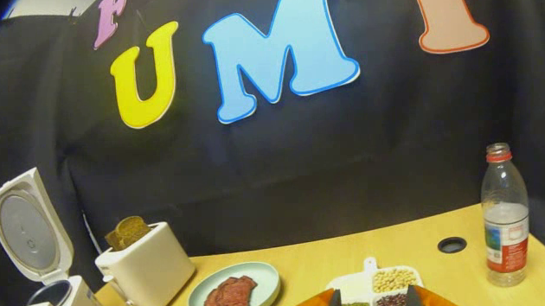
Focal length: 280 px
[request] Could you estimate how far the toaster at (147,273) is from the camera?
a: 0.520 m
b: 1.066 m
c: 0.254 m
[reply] a
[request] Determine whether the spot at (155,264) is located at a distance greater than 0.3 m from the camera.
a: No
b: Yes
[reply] b
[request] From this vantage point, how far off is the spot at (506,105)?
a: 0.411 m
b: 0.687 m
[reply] a
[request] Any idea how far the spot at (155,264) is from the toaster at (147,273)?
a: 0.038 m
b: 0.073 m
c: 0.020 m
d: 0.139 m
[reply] a
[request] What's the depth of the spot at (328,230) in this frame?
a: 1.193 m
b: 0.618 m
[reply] b
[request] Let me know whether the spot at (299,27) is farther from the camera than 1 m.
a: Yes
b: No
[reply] b
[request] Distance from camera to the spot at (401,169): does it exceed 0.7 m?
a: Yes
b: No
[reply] b
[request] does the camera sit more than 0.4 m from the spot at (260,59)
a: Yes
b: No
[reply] a
